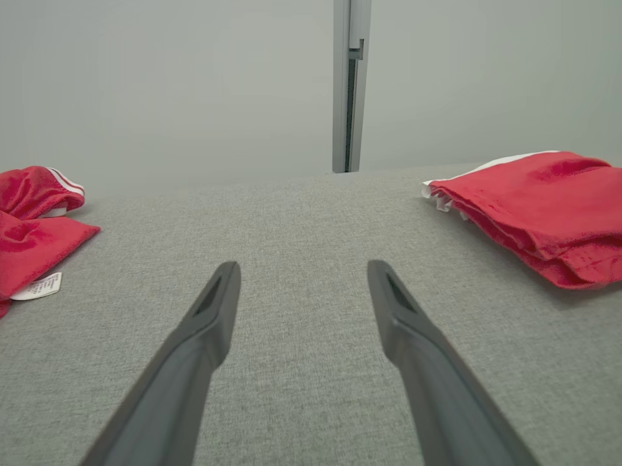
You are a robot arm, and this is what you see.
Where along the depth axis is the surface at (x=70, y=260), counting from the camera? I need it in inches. about 10.4 in
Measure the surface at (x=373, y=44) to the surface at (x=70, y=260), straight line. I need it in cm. about 61.5 cm
